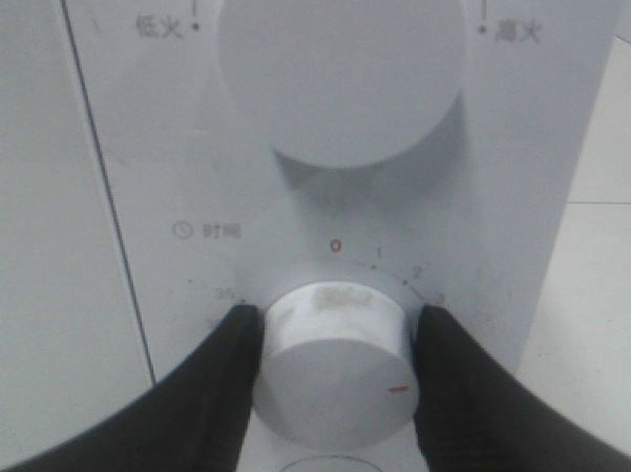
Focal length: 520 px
How far does the larger power dial at (338, 61) sit from the gripper fingertips?
[A] 11.8 centimeters
[B] 2.4 centimeters
[C] 4.1 centimeters
[D] 6.9 centimeters
D
